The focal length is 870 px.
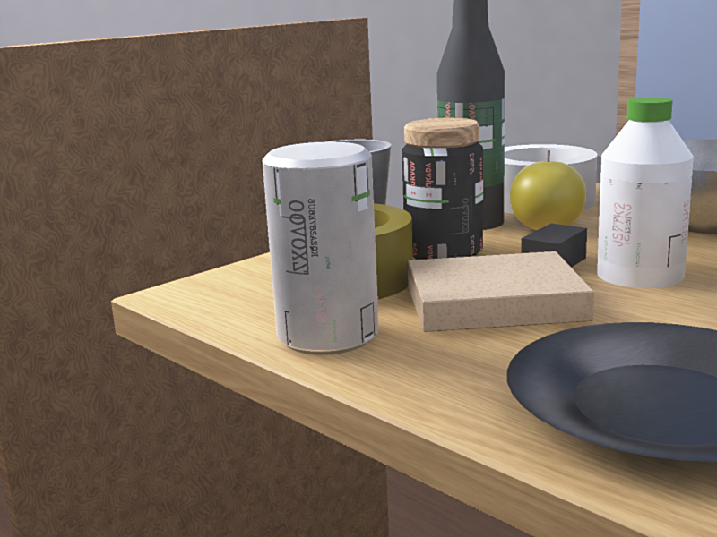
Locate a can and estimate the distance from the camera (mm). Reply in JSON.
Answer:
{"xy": [322, 246], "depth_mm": 511}

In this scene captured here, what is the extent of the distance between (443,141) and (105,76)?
1.375ft

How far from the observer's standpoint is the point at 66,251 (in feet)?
2.994

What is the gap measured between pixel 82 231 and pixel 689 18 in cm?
76.9

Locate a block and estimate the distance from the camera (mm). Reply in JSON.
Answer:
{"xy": [557, 242], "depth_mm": 655}

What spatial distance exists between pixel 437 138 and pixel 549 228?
117 millimetres

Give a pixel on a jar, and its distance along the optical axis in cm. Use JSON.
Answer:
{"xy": [444, 187], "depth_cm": 67.4}

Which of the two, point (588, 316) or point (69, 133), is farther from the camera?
point (69, 133)

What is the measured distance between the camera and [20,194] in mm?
866

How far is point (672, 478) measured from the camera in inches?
15.29

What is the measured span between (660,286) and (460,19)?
290 millimetres

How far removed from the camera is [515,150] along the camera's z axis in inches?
35.31

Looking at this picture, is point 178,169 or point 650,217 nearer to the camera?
point 650,217

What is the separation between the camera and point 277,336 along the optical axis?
55.5cm

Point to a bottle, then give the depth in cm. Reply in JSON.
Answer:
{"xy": [644, 200], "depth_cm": 60.4}

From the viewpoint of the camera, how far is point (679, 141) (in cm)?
60.7

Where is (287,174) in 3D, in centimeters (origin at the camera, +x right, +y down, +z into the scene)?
(-4.1, -5.4, 50.2)

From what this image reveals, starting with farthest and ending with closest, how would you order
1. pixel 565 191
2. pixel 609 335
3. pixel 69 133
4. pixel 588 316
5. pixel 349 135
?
pixel 349 135 → pixel 69 133 → pixel 565 191 → pixel 588 316 → pixel 609 335

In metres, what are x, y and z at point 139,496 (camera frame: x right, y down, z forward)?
(-0.261, 0.272, 1.038)

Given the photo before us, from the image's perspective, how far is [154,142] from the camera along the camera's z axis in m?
0.960

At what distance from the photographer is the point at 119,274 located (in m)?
0.962
